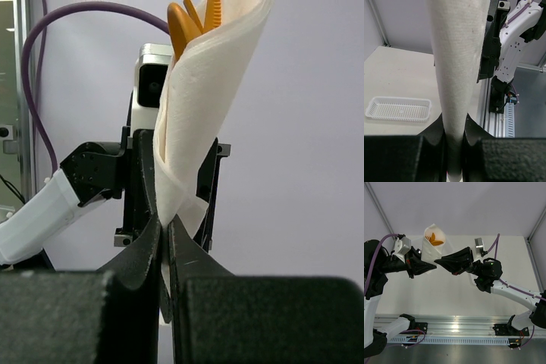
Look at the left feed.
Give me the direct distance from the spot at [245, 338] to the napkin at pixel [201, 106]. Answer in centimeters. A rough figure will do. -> 9 cm.
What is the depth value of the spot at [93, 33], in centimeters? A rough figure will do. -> 64 cm.
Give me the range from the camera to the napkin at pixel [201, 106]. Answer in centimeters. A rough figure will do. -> 11 cm.
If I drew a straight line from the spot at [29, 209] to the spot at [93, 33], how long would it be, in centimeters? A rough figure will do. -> 45 cm.
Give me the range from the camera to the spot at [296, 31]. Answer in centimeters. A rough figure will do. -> 59 cm.
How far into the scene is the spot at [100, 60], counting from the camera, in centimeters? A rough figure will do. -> 65 cm.
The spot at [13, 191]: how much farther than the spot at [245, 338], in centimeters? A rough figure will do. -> 66 cm.
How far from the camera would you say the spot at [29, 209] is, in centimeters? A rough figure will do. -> 36 cm.
